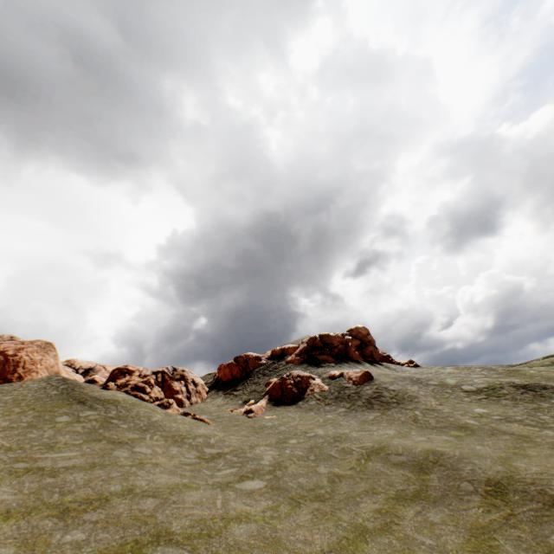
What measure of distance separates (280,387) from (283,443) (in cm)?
1320

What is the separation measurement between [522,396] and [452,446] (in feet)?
50.0

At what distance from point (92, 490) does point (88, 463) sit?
9.17ft

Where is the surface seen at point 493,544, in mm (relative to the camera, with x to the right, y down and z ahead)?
(7198, 8865, 9195)

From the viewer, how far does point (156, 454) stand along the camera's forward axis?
15.6 meters

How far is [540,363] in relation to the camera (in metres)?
50.5

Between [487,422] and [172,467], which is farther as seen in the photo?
[487,422]

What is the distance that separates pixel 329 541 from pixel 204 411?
23.8m

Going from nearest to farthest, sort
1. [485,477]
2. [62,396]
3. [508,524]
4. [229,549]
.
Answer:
[229,549], [508,524], [485,477], [62,396]

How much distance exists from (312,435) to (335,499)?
8299 millimetres

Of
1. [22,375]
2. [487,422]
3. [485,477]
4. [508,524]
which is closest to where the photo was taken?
[508,524]

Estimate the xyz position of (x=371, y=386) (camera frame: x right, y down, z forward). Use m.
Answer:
(9.95, 11.49, 29.08)

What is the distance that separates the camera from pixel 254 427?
23.7 meters

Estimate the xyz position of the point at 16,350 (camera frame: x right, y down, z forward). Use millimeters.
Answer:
(-27908, 7848, 29719)

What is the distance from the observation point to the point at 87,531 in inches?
346

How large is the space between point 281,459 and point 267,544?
786 centimetres

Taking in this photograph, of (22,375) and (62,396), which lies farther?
(22,375)

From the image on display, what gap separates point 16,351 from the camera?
96.9 feet

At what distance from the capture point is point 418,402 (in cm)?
2564

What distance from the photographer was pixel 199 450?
17219mm

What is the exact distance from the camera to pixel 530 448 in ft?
51.8

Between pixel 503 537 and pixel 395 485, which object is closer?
pixel 503 537

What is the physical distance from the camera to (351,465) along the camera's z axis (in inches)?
613
